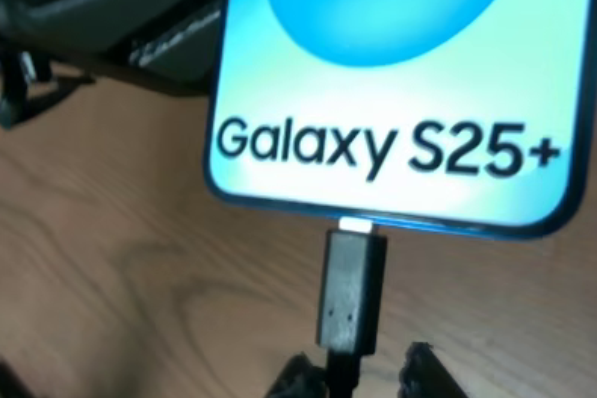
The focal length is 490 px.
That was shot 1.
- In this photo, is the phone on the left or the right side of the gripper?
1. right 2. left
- 1
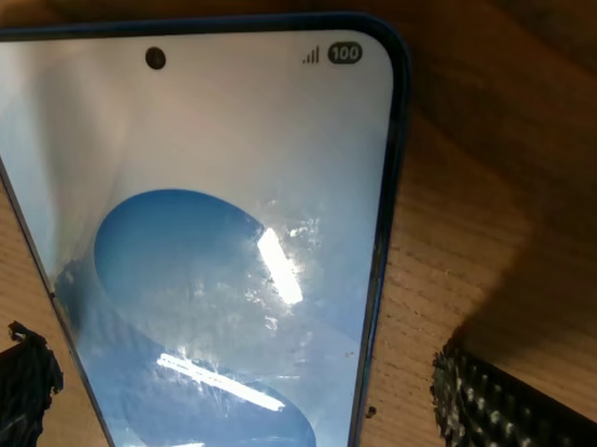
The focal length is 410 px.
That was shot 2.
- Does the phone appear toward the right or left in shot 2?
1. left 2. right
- 1
